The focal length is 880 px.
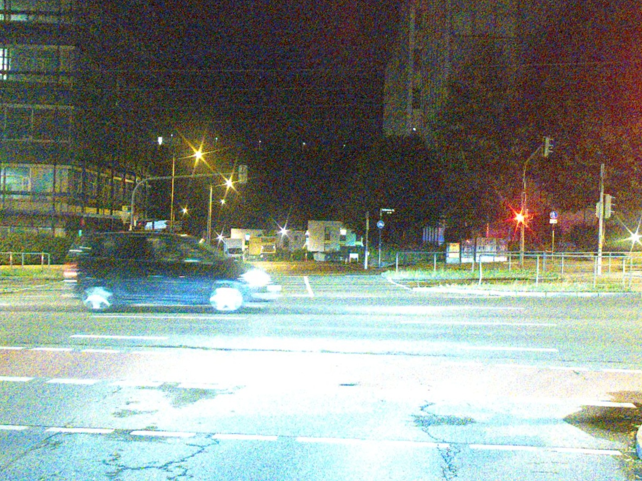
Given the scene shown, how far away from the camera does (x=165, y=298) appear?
1827 cm

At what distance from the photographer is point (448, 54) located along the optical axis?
63056 mm

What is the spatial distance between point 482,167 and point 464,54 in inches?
548

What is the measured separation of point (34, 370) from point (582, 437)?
6.27 meters

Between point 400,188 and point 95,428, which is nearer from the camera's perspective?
point 95,428

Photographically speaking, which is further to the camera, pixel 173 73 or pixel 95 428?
pixel 173 73

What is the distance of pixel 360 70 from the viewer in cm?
2749

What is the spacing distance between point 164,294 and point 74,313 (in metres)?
1.88

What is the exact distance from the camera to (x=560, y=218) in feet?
203

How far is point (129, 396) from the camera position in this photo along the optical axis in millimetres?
8606

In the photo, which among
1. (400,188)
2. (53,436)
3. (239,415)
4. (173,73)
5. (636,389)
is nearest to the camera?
(53,436)

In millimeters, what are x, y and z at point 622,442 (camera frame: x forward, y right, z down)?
(7066, 2463, 1581)

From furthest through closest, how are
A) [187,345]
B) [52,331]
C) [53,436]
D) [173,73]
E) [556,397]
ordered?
[173,73], [52,331], [187,345], [556,397], [53,436]

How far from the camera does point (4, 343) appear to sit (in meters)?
12.9

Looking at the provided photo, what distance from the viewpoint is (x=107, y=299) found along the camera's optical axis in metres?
18.3

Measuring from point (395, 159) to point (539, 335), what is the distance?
145 ft

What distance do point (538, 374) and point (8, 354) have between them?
22.3 ft

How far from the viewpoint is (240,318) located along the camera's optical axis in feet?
56.2

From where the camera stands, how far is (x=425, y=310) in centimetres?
1934

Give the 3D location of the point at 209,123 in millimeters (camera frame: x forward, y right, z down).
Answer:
(31419, -3991, -4000)

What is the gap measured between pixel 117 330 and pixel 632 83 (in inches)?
1731

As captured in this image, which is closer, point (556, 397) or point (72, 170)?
point (556, 397)

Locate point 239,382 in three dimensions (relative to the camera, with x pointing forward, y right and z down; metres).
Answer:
(9.60, -0.88, 1.47)
